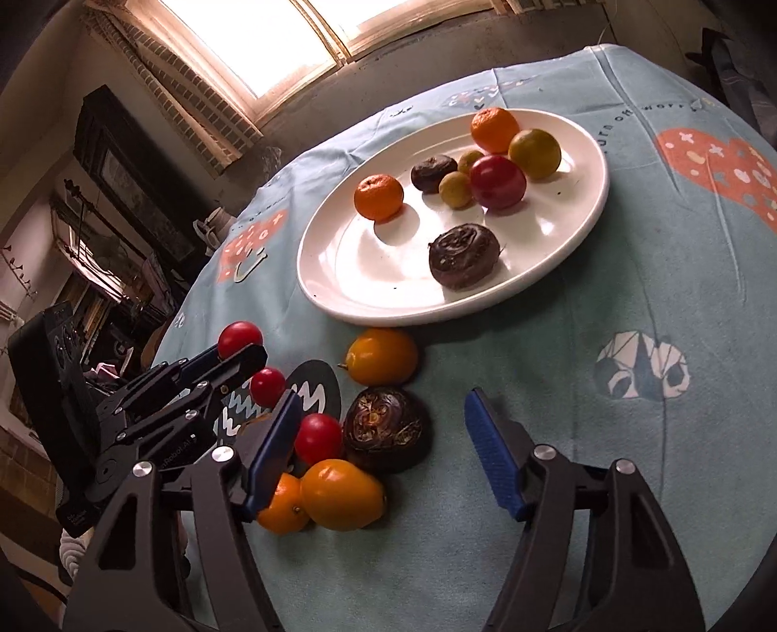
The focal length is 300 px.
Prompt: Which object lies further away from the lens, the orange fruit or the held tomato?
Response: held tomato

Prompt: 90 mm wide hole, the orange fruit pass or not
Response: Yes

